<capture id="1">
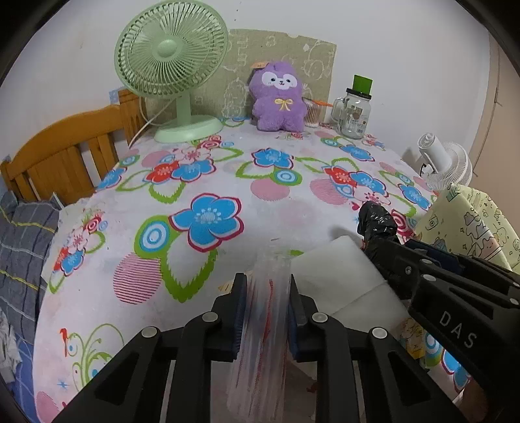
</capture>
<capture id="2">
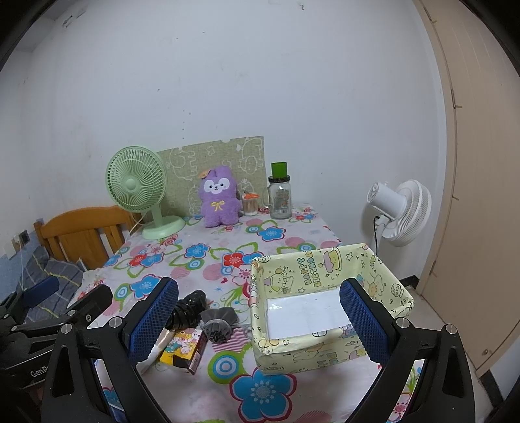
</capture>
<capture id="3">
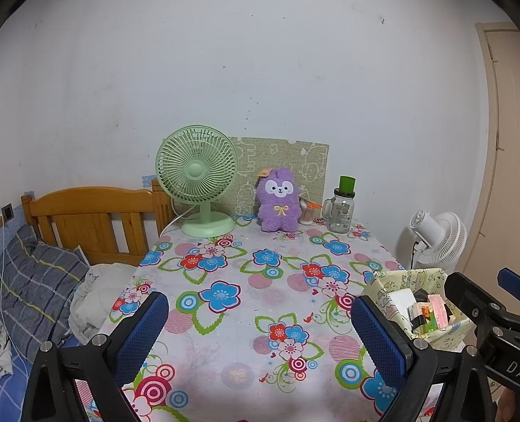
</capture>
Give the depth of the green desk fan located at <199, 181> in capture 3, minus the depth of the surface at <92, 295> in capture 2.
442 millimetres
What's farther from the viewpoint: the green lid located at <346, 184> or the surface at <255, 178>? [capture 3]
the surface at <255, 178>
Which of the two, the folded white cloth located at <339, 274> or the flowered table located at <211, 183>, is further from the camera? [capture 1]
the flowered table
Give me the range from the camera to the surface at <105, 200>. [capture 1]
238 millimetres
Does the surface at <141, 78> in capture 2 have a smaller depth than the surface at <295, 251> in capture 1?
no
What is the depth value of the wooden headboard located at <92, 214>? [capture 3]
737 millimetres
